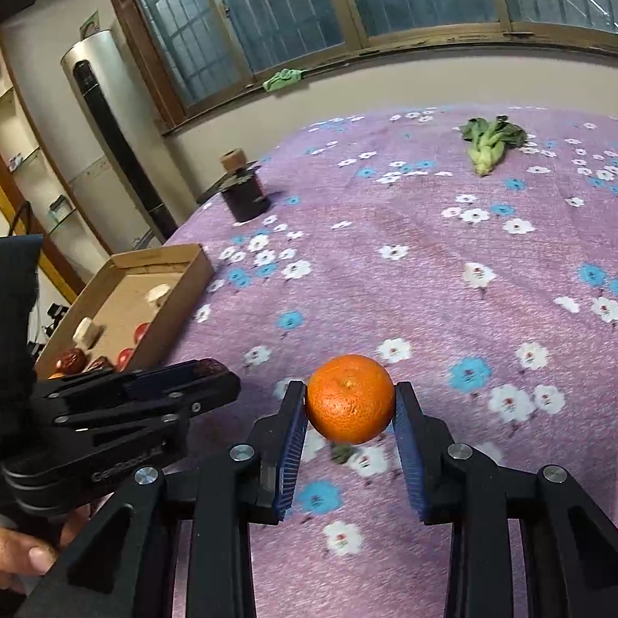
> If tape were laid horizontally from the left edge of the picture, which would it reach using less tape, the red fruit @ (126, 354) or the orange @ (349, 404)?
the red fruit
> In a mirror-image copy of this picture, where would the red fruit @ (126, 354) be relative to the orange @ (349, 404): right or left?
right
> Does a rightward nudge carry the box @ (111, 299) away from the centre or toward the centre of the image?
toward the centre
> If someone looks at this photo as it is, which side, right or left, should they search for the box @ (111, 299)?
left
